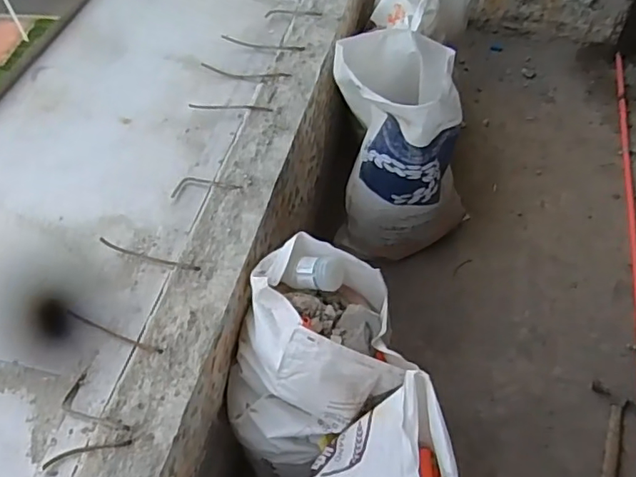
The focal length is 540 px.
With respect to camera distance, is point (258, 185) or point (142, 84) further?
point (142, 84)

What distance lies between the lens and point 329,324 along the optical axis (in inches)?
39.70

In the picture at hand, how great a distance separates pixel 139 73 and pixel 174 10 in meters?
0.263

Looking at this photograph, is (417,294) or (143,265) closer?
(143,265)

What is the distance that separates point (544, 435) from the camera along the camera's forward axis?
1.365m

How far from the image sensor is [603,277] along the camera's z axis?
1.557 m

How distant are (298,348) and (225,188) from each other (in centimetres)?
39.6

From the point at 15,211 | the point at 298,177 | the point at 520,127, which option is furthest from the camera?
the point at 520,127

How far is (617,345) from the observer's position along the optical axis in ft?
4.783

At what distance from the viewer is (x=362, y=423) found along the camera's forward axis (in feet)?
2.949

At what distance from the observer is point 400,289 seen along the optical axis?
155.1 centimetres

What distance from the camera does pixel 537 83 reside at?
6.529 feet

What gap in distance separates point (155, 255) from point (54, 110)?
51.7 cm

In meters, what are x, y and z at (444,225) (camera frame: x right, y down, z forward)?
(0.397, -0.042, 1.678)

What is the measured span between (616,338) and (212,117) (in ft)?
4.021

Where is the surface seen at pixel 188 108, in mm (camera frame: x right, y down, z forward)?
(-303, -306, 1268)

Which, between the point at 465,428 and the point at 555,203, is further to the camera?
the point at 555,203

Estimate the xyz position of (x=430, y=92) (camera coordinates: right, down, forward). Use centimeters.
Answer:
(26.6, -34.6, 126.0)

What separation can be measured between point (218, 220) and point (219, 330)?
22.6 centimetres

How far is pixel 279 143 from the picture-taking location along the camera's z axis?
1.185 metres

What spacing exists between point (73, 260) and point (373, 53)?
2.595 ft

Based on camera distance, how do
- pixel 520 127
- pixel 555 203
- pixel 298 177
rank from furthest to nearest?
pixel 520 127 → pixel 555 203 → pixel 298 177

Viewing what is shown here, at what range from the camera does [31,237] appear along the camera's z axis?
1.070 meters
